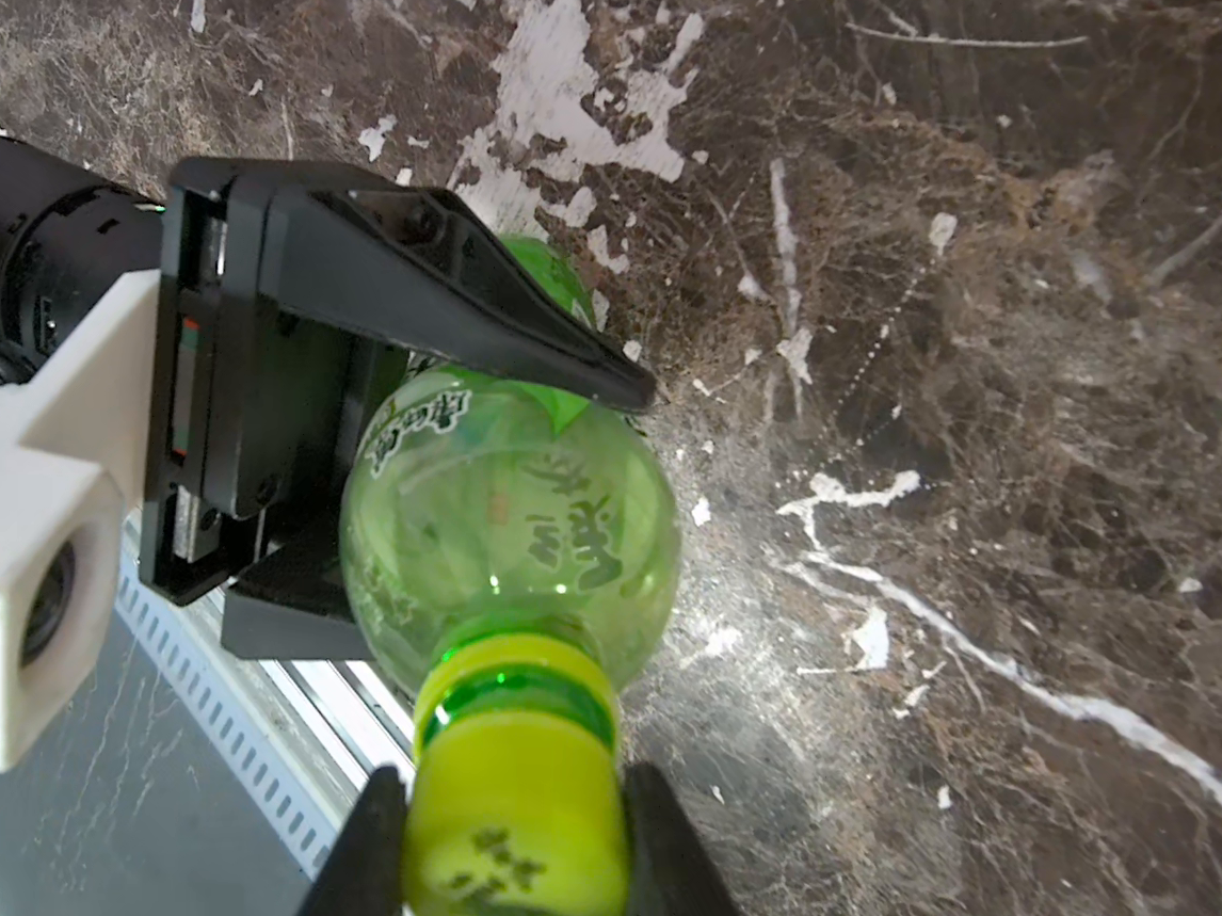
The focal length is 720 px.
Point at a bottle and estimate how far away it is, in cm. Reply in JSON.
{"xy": [507, 524], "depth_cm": 12.3}
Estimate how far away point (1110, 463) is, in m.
0.221
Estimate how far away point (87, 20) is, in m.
0.421
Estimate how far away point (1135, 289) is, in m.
0.213
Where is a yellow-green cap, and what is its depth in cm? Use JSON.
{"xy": [513, 826], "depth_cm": 8.1}
